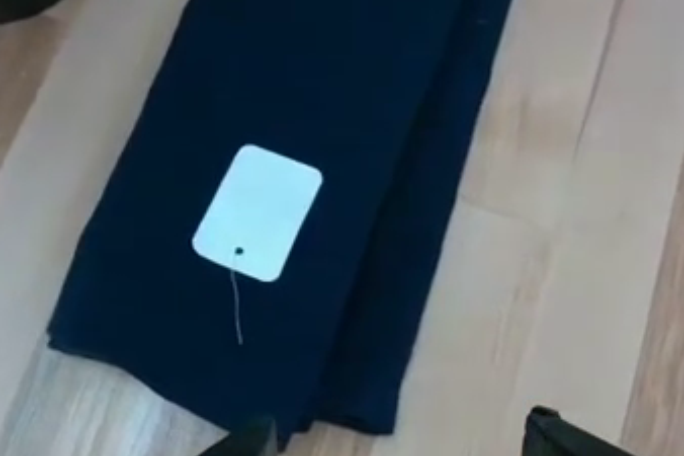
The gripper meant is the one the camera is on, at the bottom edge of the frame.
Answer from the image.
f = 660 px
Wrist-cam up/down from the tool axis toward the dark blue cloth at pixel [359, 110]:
up
